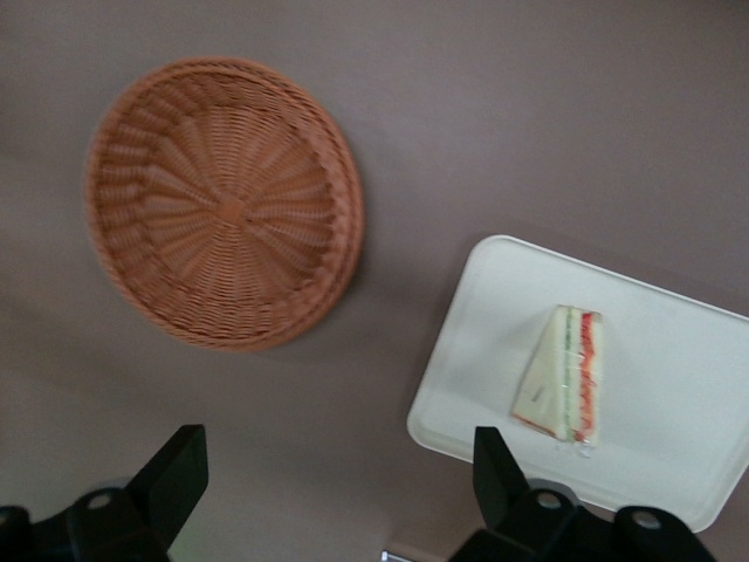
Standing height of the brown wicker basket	2.2 inches
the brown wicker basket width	11.3 inches
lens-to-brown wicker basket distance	19.5 inches
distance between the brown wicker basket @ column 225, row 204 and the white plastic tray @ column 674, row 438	22.5 inches
